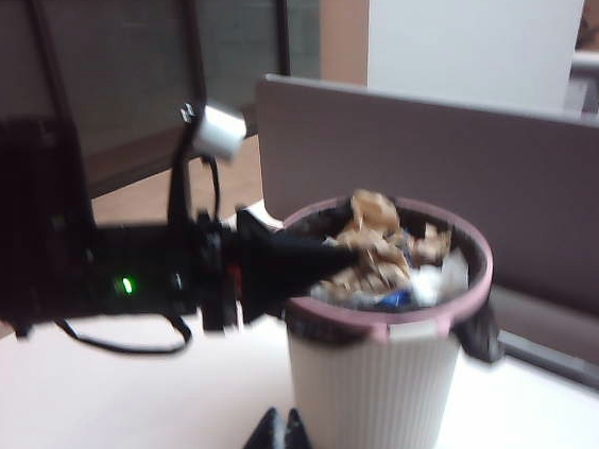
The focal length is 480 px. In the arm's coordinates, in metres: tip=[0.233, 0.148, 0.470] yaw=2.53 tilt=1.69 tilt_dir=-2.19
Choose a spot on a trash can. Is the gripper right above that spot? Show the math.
Trash can: at (372, 369)
Where the gripper would land: below the image
Offset right in the image ≈ 0.039 m
Offset up in the image ≈ 0.301 m
Image right, in the arm's axes = (cos(yaw), sin(yaw)) = (cos(2.53), sin(2.53)) = (-0.819, 0.574)
Image up, in the arm's axes = (-sin(yaw), cos(yaw)) = (-0.574, -0.819)
Move = offset right * image right + offset up * image up = 0.039 * (-0.819, 0.574) + 0.301 * (-0.574, -0.819) = (-0.205, -0.224) m
Target = tip + move = (0.233, 0.148) + (-0.205, -0.224) = (0.028, -0.076) m
Length of the move = sqrt((-0.205)^2 + (-0.224)^2) = 0.304 m
Lined up (within 0.02 m)? 0.304 >= 0.02, so no
